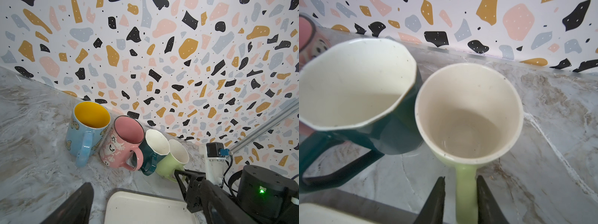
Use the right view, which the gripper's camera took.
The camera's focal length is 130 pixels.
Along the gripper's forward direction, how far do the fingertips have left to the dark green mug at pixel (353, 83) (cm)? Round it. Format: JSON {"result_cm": 6}
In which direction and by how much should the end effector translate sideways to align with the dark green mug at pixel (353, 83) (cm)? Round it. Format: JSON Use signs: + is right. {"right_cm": -10}
